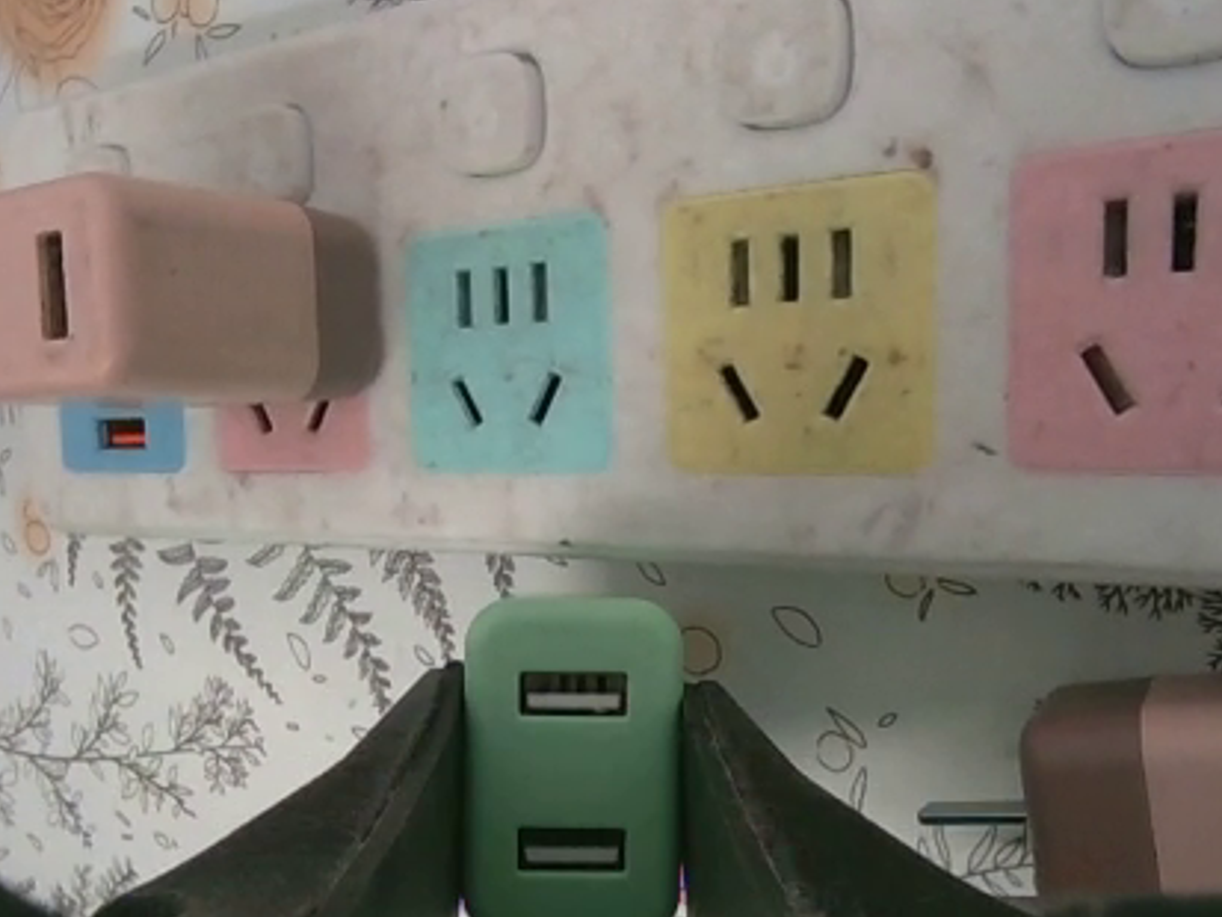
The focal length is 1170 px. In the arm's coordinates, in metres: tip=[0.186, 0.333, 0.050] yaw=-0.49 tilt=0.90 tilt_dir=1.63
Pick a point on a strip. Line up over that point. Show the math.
Strip: pixel (939, 75)
Where the gripper would land: (717, 652)
Error right in the picture ≈ 0.041 m
Error up in the picture ≈ 0.074 m
Picture right, in the arm's axes = (cos(yaw), sin(yaw)) = (cos(-0.49), sin(-0.49)) = (0.882, -0.471)
Picture up, in the arm's axes = (-sin(yaw), cos(yaw)) = (0.471, 0.882)
Move = error right × picture right + error up × picture up = 0.041 × (0.882, -0.471) + 0.074 × (0.471, 0.882) = (0.071, 0.046) m
Target = tip + move = (0.186, 0.333) + (0.071, 0.046) = (0.257, 0.379) m
Distance to move = √(0.071² + 0.046²) = 0.085 m
Lined up already (within 0.02 m)? 0.085 ≥ 0.02, so no
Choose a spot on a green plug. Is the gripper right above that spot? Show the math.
Green plug: pixel (575, 844)
Where the gripper would land: (717, 652)
Error right in the picture ≈ 0.010 m (measured parallel to the ground, though from here the point appears left of the landing spot)
Error up in the picture ≈ -0.012 m
Picture right, in the arm's axes = (cos(yaw), sin(yaw)) = (cos(-0.49), sin(-0.49)) = (0.882, -0.471)
Picture up, in the arm's axes = (-sin(yaw), cos(yaw)) = (0.471, 0.882)
Move = error right × picture right + error up × picture up = 0.010 × (0.882, -0.471) + (-0.012) × (0.471, 0.882) = (0.003, -0.015) m
Target = tip + move = (0.186, 0.333) + (0.003, -0.015) = (0.189, 0.318) m
Distance to move = √(0.003² + (-0.015)²) = 0.015 m
Lined up (within 0.02 m)? 0.015 < 0.02, so yes
